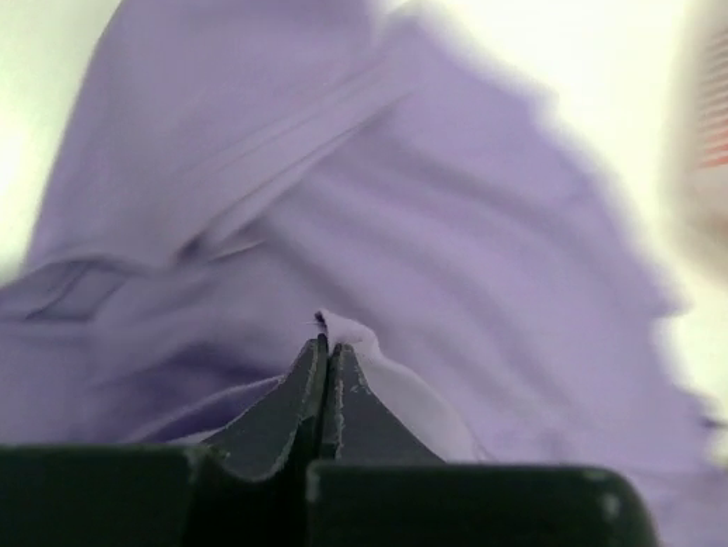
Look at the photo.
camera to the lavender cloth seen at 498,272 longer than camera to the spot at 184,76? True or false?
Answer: True
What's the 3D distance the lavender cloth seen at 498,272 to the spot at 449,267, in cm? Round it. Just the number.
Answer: 4
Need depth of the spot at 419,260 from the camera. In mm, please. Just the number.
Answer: 292
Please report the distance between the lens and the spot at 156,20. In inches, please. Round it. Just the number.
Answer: 8
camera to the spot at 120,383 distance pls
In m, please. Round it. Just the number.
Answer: 0.21
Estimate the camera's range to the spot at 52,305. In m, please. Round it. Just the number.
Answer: 0.20
